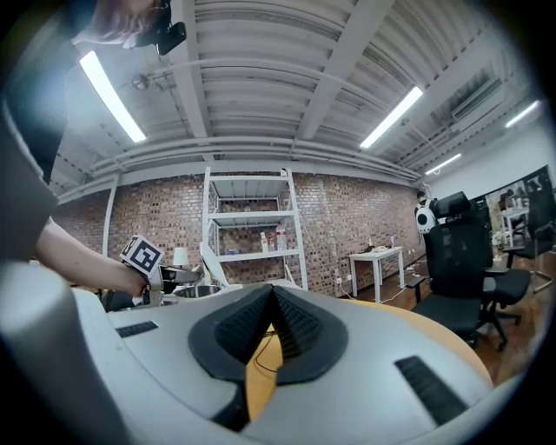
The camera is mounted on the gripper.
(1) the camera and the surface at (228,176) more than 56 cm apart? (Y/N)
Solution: Y
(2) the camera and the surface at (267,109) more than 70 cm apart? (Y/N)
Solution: Y
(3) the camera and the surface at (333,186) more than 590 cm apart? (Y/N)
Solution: N
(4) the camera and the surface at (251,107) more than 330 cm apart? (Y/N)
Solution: N
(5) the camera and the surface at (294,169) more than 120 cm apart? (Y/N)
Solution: Y
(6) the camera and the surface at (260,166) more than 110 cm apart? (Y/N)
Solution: Y
